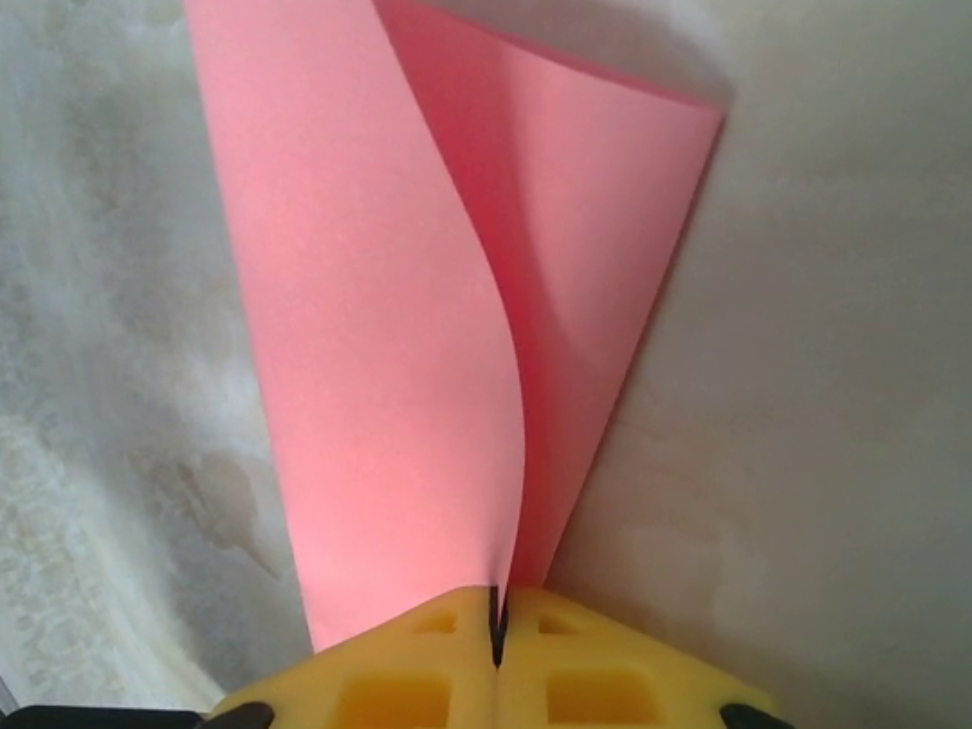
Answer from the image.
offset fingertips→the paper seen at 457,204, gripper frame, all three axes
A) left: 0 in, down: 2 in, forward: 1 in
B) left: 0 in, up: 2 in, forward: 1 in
B) left: 0 in, up: 2 in, forward: 1 in
